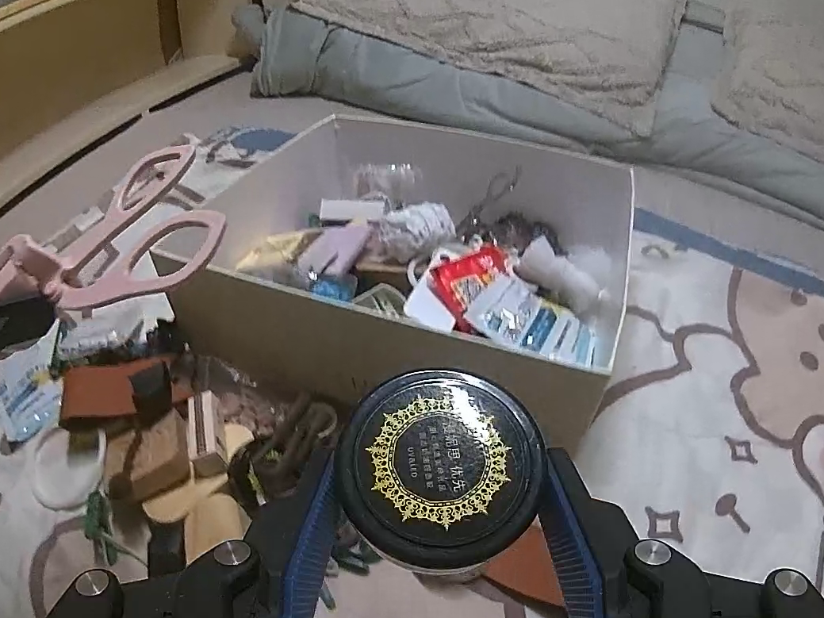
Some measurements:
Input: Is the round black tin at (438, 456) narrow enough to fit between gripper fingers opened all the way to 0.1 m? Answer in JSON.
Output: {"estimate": true}
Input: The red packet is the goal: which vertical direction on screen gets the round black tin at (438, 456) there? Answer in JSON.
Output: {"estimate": "up"}
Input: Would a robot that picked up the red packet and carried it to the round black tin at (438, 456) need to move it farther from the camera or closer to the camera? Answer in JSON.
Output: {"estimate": "closer"}
